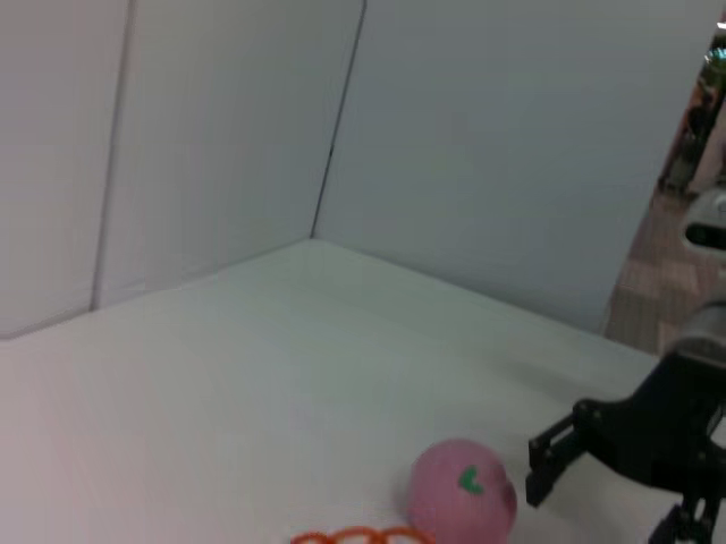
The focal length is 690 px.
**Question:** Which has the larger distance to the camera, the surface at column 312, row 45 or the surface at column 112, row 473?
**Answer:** The surface at column 312, row 45, it's more distant.

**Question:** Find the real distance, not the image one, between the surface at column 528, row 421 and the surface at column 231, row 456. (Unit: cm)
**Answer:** Roughly 25.6 cm.

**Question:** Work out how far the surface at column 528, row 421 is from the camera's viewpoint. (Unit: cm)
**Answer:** Roughly 56.8 cm.

